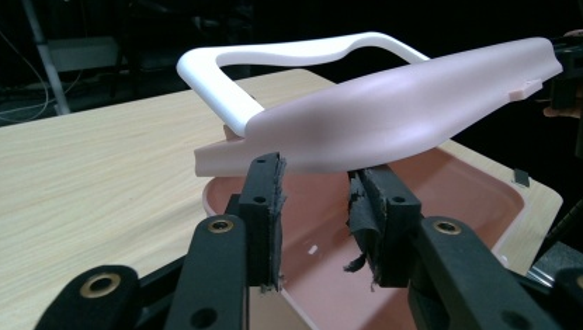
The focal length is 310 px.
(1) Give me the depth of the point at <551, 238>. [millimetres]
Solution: 390
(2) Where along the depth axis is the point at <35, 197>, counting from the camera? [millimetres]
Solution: 342
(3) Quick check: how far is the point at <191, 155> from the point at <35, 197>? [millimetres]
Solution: 183
